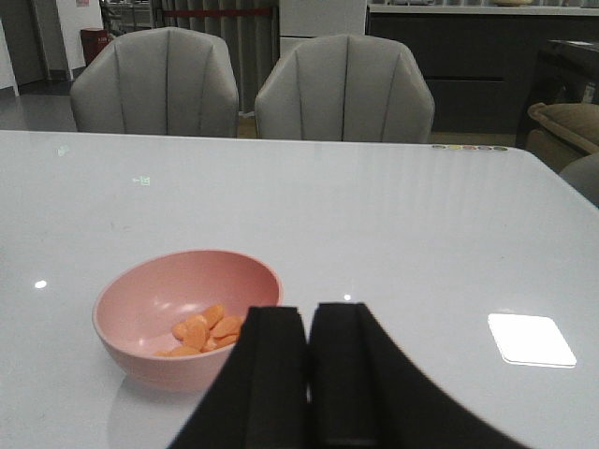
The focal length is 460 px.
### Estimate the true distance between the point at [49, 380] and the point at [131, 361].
0.098 meters

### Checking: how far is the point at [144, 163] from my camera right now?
0.781 meters

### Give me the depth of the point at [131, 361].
0.292 meters

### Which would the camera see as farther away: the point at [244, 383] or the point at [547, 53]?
the point at [547, 53]

